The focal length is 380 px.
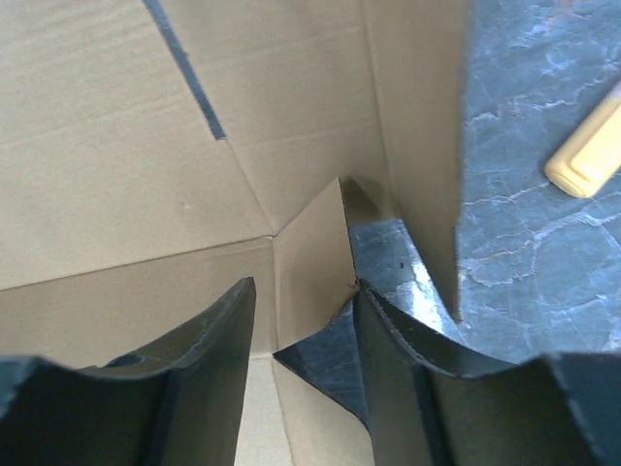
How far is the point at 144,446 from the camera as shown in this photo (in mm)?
57

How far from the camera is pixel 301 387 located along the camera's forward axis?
0.184m

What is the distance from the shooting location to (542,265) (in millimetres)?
177

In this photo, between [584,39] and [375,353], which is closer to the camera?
[375,353]

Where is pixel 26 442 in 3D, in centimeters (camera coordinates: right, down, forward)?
(-2.6, 1.9, 3.4)

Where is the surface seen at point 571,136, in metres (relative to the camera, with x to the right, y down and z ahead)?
(0.119, -0.044, 0.170)

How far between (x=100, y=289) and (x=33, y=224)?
4.9 cm

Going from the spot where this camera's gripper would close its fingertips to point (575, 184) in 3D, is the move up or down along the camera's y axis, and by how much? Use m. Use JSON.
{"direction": "up", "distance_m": 0.042}

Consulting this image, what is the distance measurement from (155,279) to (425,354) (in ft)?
0.531

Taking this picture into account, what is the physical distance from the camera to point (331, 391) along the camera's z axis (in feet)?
0.625

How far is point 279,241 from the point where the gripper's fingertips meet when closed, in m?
0.048

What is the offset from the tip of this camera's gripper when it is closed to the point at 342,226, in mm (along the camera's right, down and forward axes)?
(15, -24, 2)

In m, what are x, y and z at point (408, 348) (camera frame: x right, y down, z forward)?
(0.021, 0.024, 0.081)

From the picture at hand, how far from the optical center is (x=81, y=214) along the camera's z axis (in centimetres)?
17.0

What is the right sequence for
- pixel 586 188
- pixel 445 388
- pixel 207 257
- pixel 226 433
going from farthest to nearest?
1. pixel 207 257
2. pixel 586 188
3. pixel 226 433
4. pixel 445 388

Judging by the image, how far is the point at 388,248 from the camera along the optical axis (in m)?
0.190

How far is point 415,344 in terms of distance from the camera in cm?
8.3

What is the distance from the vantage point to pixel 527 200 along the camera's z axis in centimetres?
18.0

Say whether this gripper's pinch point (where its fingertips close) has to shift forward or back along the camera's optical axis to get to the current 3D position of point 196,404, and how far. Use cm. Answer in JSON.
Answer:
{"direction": "back", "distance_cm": 7.6}

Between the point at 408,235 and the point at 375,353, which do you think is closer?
the point at 375,353

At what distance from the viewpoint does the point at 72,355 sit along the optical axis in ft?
0.644

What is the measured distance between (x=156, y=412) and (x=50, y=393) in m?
0.020

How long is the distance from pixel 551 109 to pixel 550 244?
0.212ft

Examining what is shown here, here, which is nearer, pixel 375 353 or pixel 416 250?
pixel 375 353

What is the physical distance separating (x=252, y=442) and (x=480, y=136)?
186 mm

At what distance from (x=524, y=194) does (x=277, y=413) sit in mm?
157

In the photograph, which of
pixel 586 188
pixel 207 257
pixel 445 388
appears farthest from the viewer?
pixel 207 257
